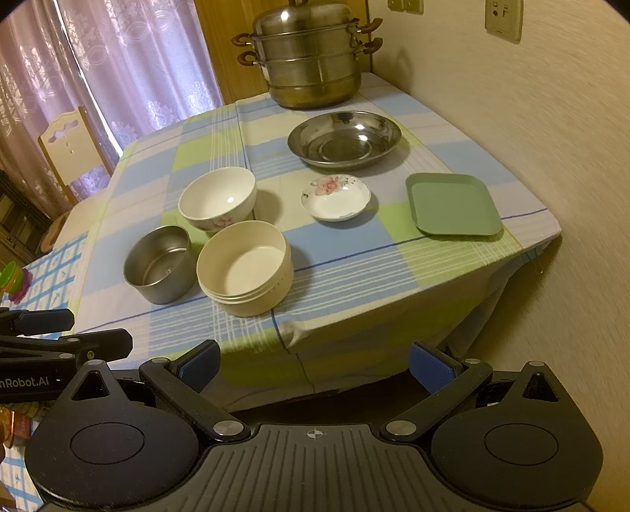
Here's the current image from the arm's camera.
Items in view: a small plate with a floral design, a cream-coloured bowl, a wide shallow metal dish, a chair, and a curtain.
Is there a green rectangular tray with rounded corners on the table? Yes, a green rectangular tray with rounded corners is on the table.
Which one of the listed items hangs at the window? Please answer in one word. Curtain
Which would the camera see as farther away: pixel (241, 41) or the tabletop seen at (354, 252)? Return JSON. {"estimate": "pixel (241, 41)"}
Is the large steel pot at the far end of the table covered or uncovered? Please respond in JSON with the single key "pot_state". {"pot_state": "covered"}
